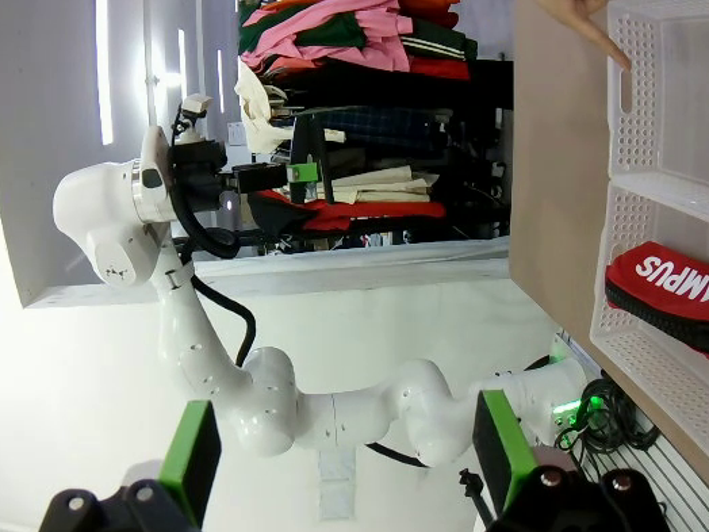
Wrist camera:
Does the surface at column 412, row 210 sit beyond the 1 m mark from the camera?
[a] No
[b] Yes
b
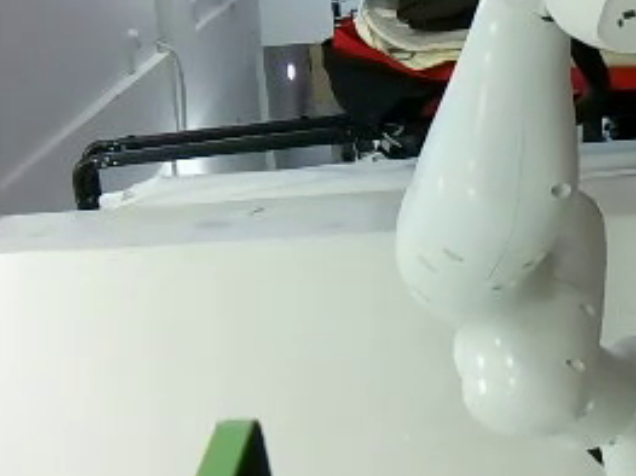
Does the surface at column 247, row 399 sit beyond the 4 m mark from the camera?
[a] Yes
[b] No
b
